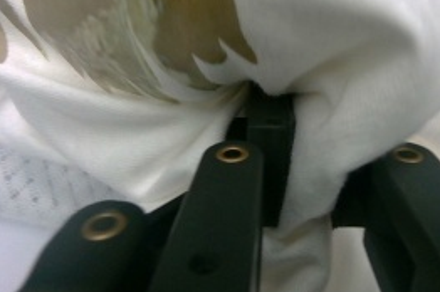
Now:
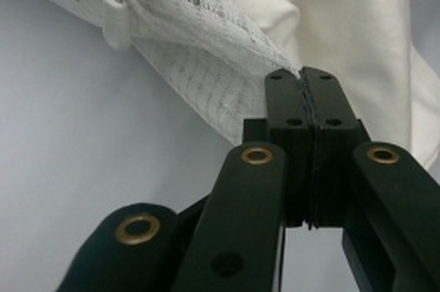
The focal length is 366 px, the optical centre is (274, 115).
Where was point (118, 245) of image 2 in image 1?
on the gripper
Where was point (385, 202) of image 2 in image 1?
on the gripper
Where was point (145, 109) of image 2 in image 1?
out of view
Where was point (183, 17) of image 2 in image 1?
out of view
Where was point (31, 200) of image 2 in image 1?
out of view
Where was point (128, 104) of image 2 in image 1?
out of view
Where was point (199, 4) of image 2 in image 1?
out of view
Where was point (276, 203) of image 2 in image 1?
on the gripper
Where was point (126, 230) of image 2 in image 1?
on the gripper
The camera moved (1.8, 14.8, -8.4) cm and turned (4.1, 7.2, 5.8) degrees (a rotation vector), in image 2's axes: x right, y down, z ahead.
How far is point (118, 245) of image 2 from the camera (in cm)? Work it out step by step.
Same point in image 1: it moves with the camera, so can't triangulate
Depth by eye ≈ 5.5 cm
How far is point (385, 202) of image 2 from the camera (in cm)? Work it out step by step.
Same point in image 1: it moves with the camera, so can't triangulate
Depth by eye ≈ 6.3 cm
